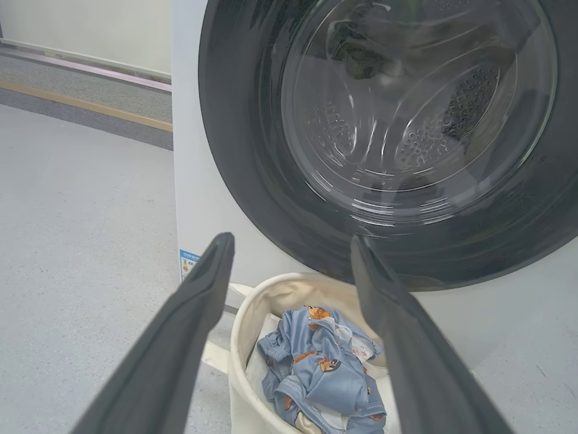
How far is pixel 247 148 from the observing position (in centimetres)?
38.6

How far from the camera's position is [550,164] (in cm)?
29.4

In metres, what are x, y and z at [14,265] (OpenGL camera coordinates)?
(-0.612, -0.108, -0.669)

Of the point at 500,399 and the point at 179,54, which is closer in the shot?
the point at 179,54

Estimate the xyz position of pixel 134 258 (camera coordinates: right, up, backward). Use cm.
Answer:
(-37.4, -10.1, -73.7)

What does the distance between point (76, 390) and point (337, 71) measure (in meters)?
0.632

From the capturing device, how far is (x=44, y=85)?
1.263 metres

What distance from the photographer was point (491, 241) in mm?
359

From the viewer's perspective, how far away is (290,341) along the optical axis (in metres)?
0.427

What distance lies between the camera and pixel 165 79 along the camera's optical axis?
133.8 centimetres

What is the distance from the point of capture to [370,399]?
0.406m

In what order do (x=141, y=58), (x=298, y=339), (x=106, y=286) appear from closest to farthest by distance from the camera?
(x=298, y=339), (x=106, y=286), (x=141, y=58)

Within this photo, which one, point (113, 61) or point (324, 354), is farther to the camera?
point (113, 61)

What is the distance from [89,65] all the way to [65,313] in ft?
4.310

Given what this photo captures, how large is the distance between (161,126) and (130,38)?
47.6 cm

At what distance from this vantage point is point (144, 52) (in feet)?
4.231

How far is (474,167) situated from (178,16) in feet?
1.326

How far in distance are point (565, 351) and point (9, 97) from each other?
86.42 inches

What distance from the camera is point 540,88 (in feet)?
0.948

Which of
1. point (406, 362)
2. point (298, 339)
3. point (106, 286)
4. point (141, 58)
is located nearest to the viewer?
point (406, 362)

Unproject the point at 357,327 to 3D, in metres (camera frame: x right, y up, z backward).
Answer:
(0.114, -0.183, -0.489)

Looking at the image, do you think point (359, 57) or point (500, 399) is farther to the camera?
point (500, 399)

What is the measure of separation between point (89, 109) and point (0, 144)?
12.78 inches
